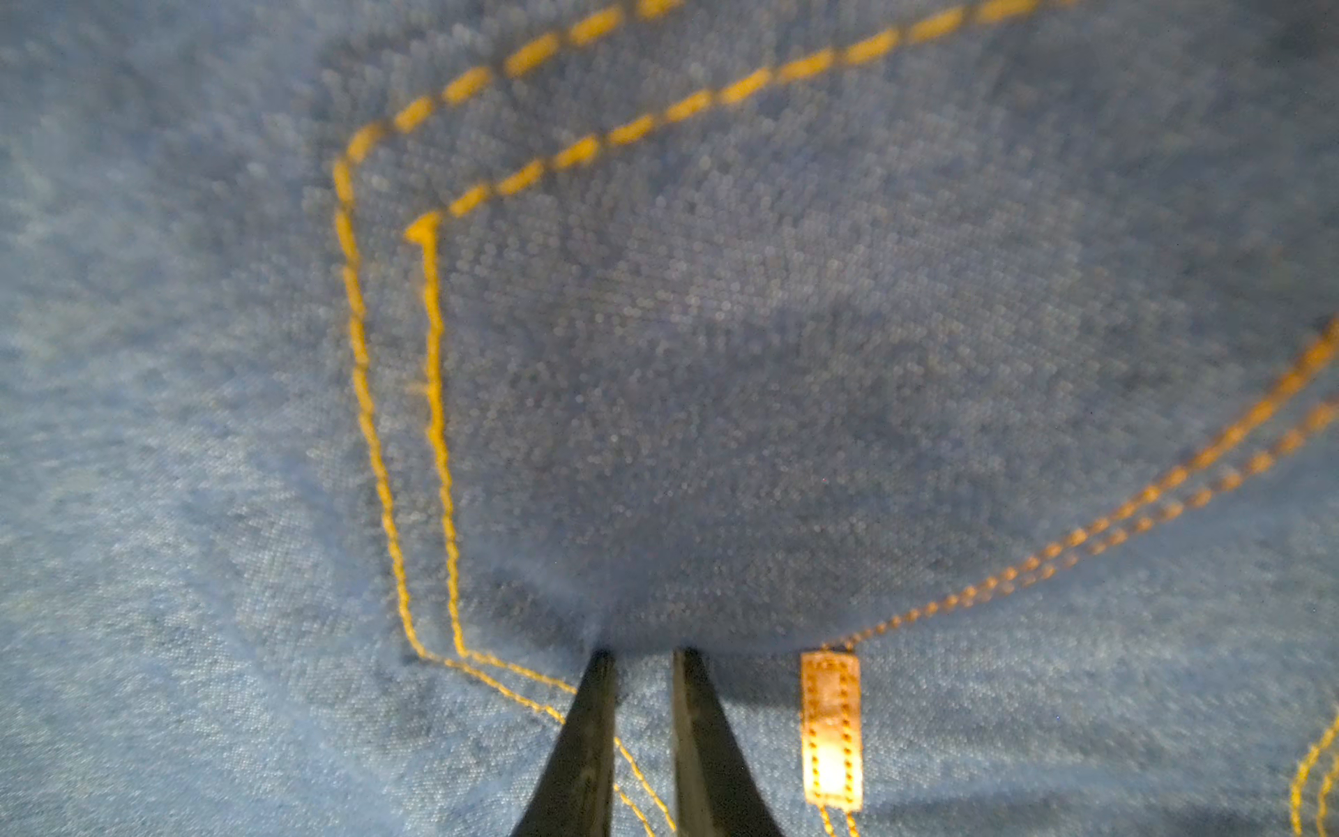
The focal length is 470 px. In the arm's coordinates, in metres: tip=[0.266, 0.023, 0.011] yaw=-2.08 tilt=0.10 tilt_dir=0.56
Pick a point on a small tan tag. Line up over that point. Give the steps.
Small tan tag: pixel (830, 669)
Spot straight below the gripper: (645, 677)
Gap right in the image ≈ 0.035 m
Gap up in the image ≈ 0.007 m
Image right, in the arm's axes = (cos(yaw), sin(yaw)) = (cos(-2.08), sin(-2.08)) = (-0.487, -0.873)
Image up, in the arm's axes = (-sin(yaw), cos(yaw)) = (0.873, -0.487)
Move = gap right × image right + gap up × image up = 0.035 × (-0.487, -0.873) + 0.007 × (0.873, -0.487) = (-0.011, -0.034) m
Target = tip + move = (0.266, 0.023) + (-0.011, -0.034) = (0.255, -0.011) m
Distance to move = √((-0.011)² + (-0.034)²) = 0.036 m
Already lined up (within 0.02 m)? 0.036 ≥ 0.02, so no
